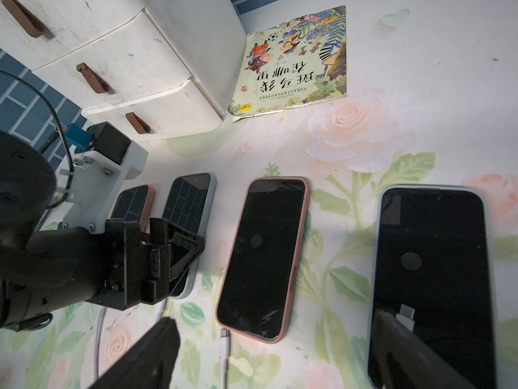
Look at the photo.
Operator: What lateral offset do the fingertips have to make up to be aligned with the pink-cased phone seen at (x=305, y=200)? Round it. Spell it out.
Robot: Right: four centimetres
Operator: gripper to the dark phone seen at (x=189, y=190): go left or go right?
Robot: Left
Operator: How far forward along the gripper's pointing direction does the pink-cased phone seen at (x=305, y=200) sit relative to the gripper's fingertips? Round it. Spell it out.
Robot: Fifteen centimetres
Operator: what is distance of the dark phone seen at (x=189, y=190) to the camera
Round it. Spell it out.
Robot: Thirty-one centimetres
